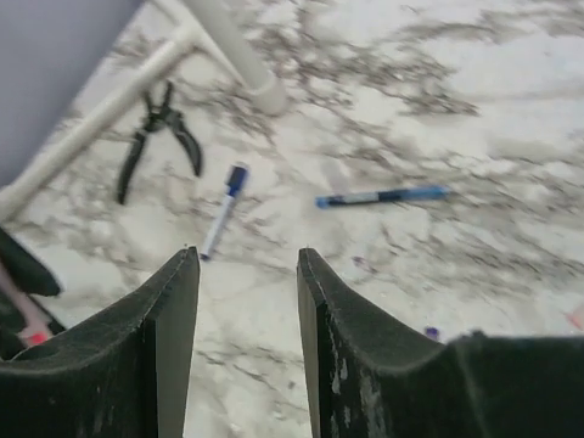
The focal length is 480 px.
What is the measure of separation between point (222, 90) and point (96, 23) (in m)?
0.31

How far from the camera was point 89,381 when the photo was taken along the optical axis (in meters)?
0.06

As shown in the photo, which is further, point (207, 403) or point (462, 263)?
point (207, 403)

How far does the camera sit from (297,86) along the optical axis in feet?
1.74

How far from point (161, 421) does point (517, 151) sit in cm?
39.0

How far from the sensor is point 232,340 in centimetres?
43.8

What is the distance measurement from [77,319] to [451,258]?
39.5cm

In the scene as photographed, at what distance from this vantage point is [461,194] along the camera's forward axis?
0.41 m

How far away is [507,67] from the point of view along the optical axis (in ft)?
1.45

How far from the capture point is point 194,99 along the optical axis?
58.8 cm

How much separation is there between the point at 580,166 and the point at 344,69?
245 mm

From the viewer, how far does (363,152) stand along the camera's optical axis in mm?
463

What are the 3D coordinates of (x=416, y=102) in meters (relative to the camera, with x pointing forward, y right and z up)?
(0.463, 0.120, 0.112)

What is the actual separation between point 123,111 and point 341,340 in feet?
2.04

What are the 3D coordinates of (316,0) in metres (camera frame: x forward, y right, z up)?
(0.574, 0.030, 0.267)

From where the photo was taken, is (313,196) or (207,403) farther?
(313,196)

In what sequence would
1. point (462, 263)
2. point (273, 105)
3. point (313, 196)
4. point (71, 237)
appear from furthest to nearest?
point (71, 237) > point (273, 105) > point (313, 196) > point (462, 263)

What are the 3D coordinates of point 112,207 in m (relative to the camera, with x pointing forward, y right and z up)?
(0.567, -0.218, 0.014)

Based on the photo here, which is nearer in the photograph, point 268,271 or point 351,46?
point 268,271

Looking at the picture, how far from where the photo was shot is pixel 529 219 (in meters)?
0.38

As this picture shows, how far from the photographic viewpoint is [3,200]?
0.62 m

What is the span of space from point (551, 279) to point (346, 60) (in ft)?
0.98

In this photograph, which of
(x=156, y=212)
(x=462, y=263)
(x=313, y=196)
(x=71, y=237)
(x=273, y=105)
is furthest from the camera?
(x=71, y=237)
